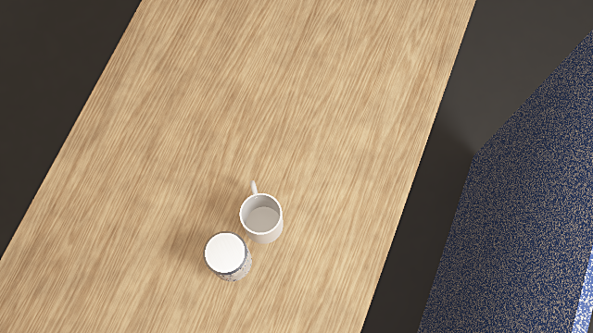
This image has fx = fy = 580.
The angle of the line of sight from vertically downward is 17 deg.
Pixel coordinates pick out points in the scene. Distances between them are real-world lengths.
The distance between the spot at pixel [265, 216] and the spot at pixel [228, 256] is 6 inches.
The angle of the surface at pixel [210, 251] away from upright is 89 deg.
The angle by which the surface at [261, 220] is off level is 0 deg.
